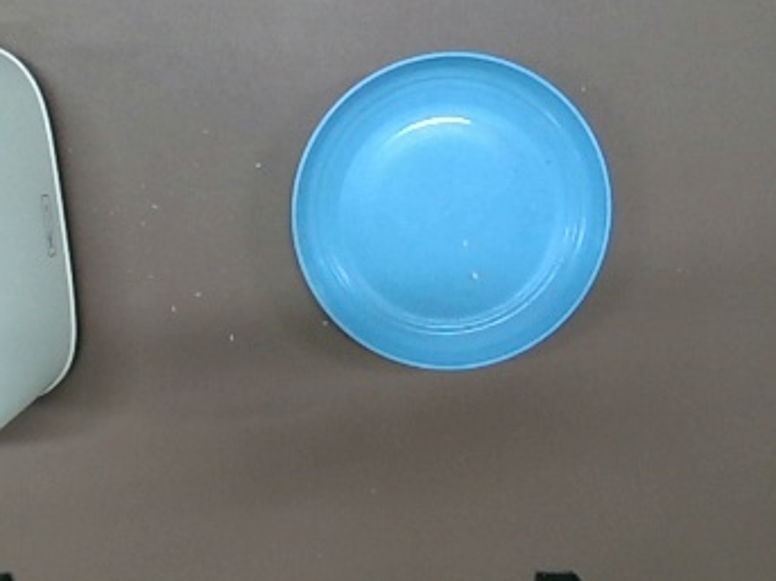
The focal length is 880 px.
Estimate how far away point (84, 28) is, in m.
0.55
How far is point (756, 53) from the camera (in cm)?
55.1
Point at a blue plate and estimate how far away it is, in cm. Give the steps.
Pixel: (453, 195)
Opposite edges: (292, 211), (609, 211)
Apparent size = 609 - 292 = 317 px
Real size ≈ 19.9 cm
Distance from the camera = focal length × real size / apparent size = 880 × 19.9 / 317 = 55.2 cm
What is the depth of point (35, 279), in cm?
50.3
